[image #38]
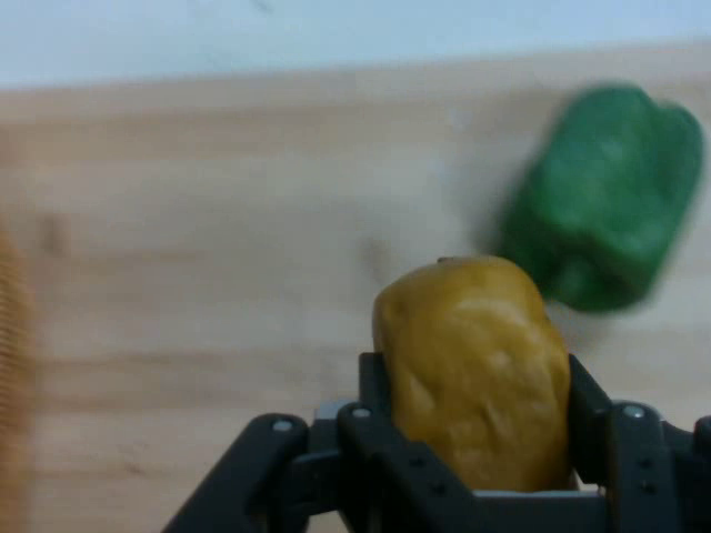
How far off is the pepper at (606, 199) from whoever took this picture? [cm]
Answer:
25.1
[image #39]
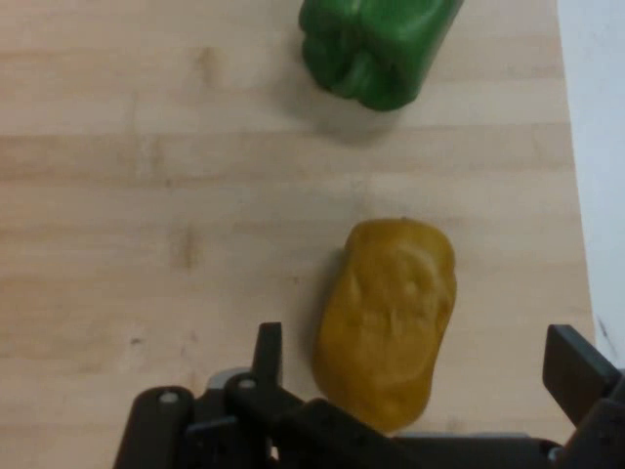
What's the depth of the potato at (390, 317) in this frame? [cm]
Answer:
24.5
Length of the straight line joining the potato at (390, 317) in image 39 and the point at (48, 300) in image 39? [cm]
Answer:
17.1
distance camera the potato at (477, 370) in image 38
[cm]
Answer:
15.2
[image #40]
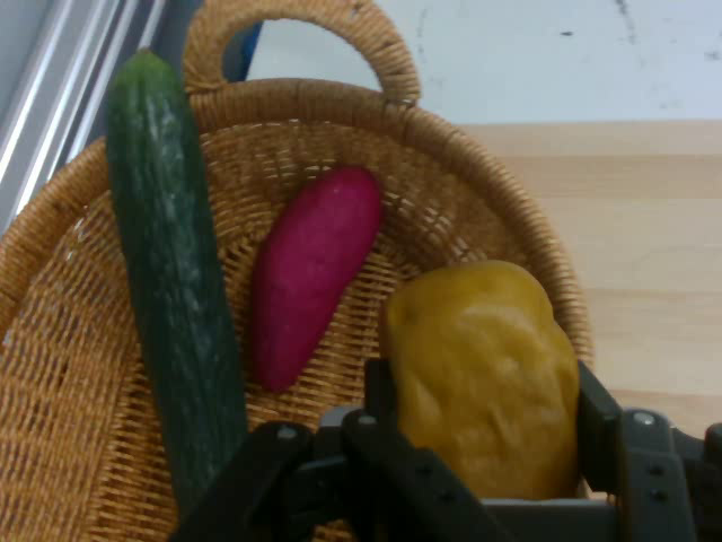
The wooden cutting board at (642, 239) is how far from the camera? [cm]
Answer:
33.5
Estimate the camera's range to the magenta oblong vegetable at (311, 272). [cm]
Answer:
30.5
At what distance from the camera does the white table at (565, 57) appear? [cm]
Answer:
38.2
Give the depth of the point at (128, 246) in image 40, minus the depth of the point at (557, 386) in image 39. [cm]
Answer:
11.9
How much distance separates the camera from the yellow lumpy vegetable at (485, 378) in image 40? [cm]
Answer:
15.1
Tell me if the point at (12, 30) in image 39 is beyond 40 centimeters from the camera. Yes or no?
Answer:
no
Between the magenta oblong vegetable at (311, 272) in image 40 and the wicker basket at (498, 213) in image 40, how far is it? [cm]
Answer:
8.5
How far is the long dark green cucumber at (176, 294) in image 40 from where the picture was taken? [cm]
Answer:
27.6
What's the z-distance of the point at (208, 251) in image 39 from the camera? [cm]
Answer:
29.9
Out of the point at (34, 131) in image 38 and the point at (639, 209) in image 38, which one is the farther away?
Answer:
point at (34, 131) in image 38
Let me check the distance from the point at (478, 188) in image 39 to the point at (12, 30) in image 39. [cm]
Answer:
26.2
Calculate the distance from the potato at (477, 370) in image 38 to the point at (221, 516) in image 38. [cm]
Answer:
7.1
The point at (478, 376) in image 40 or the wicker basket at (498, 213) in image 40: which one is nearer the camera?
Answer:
point at (478, 376) in image 40
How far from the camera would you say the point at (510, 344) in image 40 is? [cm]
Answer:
15.5
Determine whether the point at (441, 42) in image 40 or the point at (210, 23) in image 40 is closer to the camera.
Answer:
point at (210, 23) in image 40
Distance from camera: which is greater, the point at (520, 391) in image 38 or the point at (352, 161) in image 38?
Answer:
point at (352, 161) in image 38
